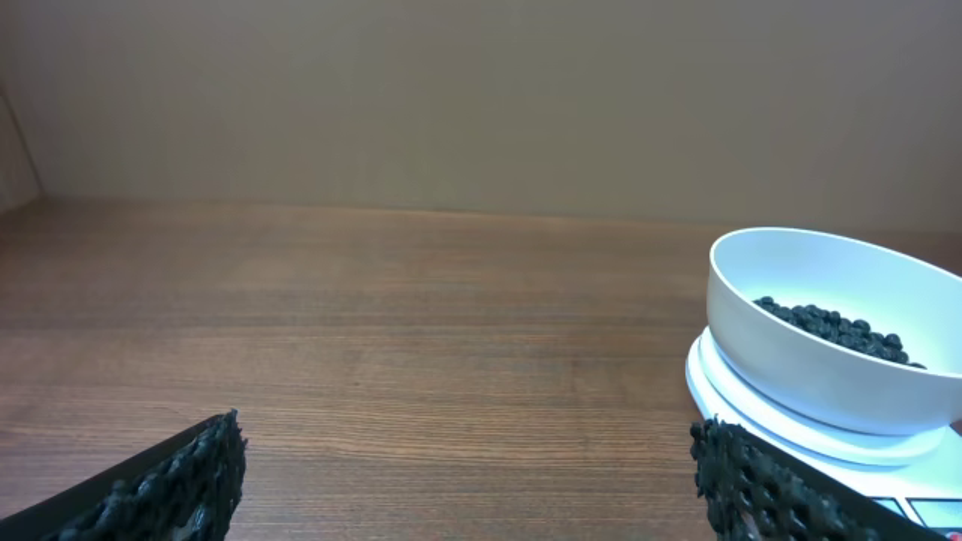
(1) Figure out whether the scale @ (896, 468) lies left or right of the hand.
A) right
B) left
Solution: A
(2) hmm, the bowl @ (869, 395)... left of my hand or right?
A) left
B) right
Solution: B
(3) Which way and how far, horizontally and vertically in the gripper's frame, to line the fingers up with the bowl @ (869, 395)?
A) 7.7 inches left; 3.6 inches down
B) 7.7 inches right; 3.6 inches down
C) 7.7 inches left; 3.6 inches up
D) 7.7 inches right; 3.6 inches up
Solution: B
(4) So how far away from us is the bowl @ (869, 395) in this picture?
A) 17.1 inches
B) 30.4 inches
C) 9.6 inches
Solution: C
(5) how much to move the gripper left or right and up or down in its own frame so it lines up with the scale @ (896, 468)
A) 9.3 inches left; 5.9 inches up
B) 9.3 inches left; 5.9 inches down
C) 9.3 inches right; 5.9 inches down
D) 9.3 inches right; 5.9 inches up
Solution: C
